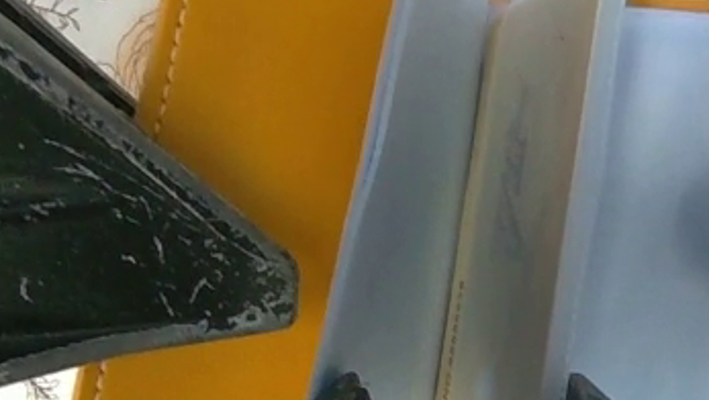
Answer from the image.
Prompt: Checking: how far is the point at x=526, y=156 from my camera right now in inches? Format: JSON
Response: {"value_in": 6.0}

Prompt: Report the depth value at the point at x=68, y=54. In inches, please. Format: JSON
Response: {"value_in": 5.6}

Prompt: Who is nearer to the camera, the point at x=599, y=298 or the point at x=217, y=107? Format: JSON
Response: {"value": "point at x=217, y=107"}

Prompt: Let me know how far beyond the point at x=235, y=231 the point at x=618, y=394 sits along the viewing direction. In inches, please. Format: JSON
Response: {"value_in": 1.1}

